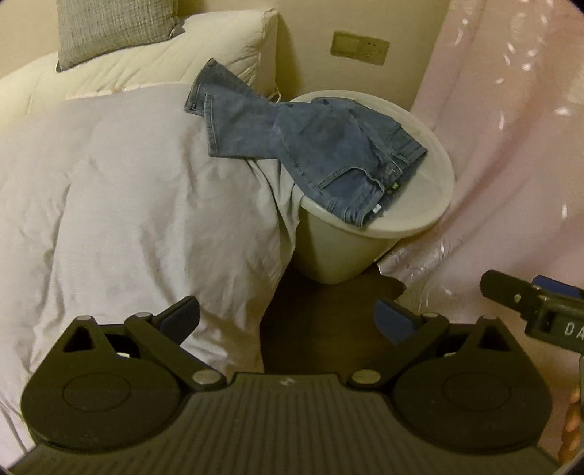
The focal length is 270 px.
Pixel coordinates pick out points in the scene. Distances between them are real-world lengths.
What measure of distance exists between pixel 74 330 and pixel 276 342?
888mm

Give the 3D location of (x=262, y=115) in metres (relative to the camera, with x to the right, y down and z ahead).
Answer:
(-0.050, -0.270, 0.559)

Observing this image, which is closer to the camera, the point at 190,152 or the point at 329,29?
the point at 190,152

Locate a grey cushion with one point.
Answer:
[113, 29]

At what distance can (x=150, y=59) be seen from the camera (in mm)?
491

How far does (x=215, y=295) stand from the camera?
43.4cm

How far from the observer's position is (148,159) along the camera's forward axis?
1.443 ft

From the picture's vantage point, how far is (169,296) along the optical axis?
386mm

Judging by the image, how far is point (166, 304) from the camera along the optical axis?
1.244ft

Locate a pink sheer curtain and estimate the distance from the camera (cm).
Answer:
[511,128], 34.7 cm

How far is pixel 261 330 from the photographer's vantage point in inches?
36.02

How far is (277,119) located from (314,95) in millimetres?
257

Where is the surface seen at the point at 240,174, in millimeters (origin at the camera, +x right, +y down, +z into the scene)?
(-84, -122, 503)

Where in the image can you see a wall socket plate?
(360, 47)

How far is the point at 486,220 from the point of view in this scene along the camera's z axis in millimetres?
447

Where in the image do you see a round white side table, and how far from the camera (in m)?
(427, 205), 0.545 m

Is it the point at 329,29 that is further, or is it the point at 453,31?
the point at 329,29

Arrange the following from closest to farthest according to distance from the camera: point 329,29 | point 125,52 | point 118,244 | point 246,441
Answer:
point 246,441
point 118,244
point 125,52
point 329,29

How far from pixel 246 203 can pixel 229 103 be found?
0.23m

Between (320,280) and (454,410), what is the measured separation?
0.94 metres

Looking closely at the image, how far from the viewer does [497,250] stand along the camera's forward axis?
16.06 inches
